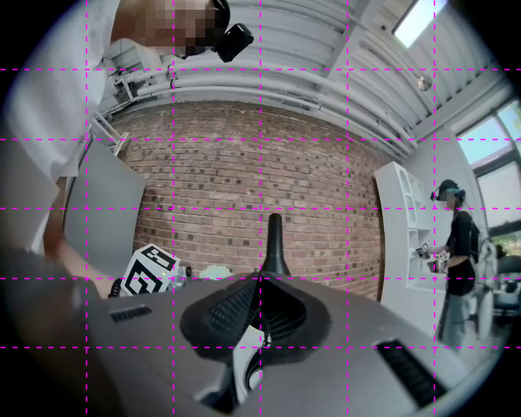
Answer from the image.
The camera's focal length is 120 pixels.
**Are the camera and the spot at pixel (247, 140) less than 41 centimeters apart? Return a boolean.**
False

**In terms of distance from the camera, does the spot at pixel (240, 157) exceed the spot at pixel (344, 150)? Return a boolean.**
False

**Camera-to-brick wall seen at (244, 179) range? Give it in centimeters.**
85.9

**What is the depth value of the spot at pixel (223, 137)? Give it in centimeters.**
91.9

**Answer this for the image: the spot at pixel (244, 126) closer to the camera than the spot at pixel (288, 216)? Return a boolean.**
False

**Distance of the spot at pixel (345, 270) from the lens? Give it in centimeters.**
81.5

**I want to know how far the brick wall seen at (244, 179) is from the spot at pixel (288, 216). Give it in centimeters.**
40.5

